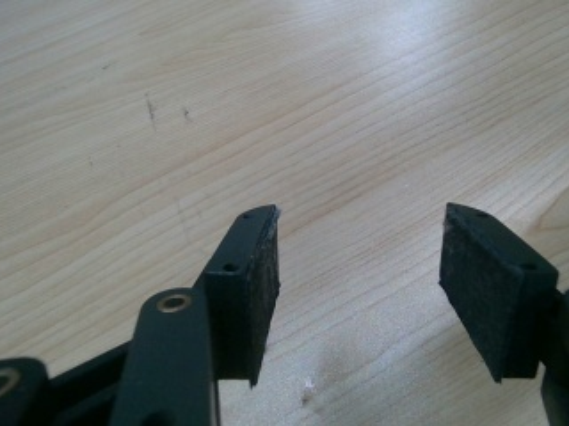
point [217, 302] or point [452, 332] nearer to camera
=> point [217, 302]
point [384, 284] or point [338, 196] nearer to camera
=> point [384, 284]
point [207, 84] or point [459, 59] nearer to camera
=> point [459, 59]
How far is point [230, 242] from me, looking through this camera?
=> 9 centimetres
